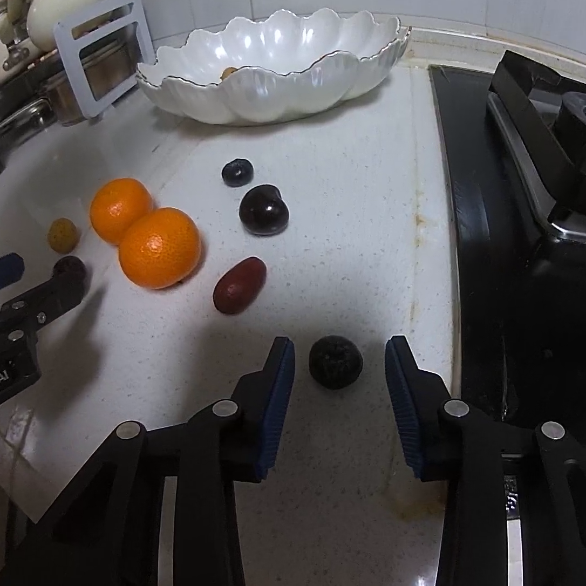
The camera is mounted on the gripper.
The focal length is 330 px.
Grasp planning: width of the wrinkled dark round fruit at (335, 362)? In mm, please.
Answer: 22 mm.
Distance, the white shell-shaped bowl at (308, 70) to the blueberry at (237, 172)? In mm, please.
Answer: 86 mm.
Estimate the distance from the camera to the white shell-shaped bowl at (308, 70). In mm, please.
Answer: 201 mm.
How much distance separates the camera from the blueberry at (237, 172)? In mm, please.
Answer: 213 mm.
